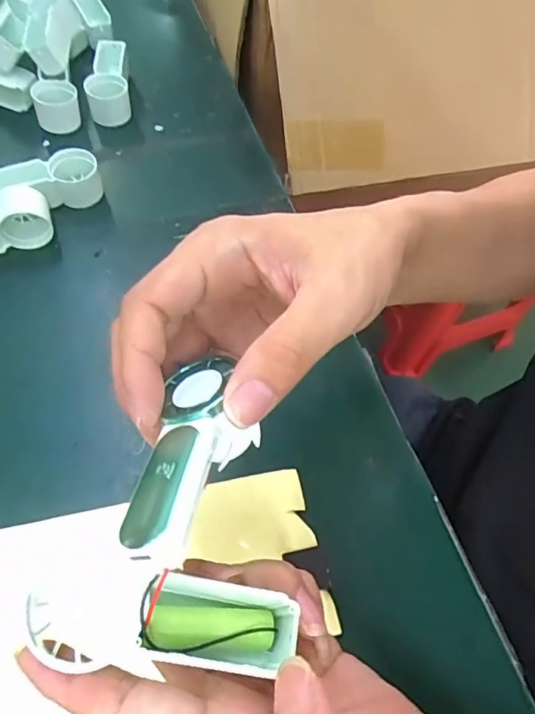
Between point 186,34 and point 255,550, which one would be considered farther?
point 186,34

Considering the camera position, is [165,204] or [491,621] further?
[165,204]

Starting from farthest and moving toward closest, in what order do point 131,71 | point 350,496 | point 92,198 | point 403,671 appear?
point 131,71 > point 92,198 > point 350,496 > point 403,671

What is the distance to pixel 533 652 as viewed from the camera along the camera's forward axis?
1.013 feet

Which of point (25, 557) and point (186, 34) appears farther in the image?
point (186, 34)

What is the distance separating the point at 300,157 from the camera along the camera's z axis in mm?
515

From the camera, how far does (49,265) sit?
0.429 meters

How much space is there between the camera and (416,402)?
506 millimetres

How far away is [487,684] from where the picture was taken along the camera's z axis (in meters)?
0.297

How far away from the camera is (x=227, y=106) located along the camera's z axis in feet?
1.787

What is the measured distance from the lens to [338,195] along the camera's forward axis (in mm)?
515

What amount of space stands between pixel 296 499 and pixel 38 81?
0.459m

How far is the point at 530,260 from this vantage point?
1.098 ft

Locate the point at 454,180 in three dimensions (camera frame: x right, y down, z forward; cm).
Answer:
(19.3, -18.2, 52.3)

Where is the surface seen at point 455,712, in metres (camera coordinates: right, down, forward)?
(0.105, 0.199, 0.284)

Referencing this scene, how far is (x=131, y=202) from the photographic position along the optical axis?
478 mm

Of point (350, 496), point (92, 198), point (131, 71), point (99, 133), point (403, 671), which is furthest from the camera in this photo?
point (131, 71)

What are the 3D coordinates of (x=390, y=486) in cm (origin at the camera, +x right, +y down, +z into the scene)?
(8.5, 9.0, 35.2)

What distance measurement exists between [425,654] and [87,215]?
0.427 metres

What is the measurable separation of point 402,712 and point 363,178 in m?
0.445

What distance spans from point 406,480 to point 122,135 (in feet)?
1.404

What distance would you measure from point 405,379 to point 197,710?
39.5 centimetres

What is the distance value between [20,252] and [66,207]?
6.4 centimetres
